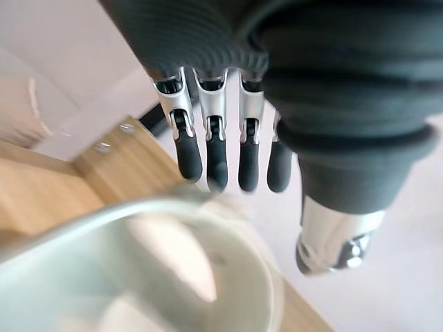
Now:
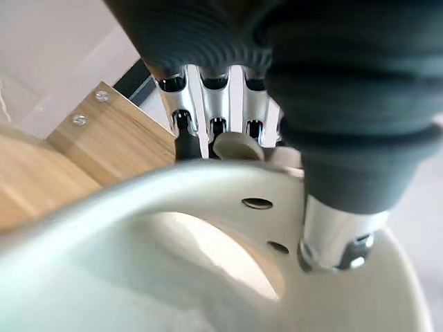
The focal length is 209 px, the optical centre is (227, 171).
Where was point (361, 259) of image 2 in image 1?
on the gripper
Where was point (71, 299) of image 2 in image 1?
out of view
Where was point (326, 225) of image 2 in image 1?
on the gripper
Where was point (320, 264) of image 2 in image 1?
on the gripper
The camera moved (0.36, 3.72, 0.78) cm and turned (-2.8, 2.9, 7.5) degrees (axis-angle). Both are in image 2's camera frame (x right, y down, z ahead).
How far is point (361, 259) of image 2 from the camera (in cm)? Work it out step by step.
Match in image 1: it moves with the camera, so can't triangulate
Depth ≈ 6.8 cm
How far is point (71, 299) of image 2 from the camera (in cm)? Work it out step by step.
Match in image 1: out of view, so can't triangulate
Depth ≈ 6.6 cm
